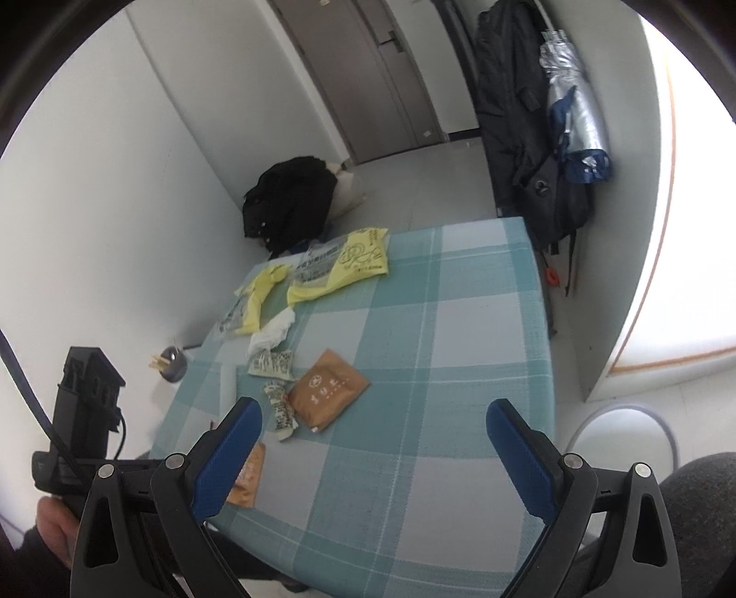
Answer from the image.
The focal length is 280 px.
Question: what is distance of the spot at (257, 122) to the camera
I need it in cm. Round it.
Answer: 129 cm

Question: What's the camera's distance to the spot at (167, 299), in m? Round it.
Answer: 0.87 m

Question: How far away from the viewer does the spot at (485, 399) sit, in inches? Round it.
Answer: 7 in

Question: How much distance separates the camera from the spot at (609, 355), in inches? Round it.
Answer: 14 in

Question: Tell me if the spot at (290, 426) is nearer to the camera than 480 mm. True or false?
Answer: true

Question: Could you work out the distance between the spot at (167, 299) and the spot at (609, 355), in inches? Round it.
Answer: 51 in

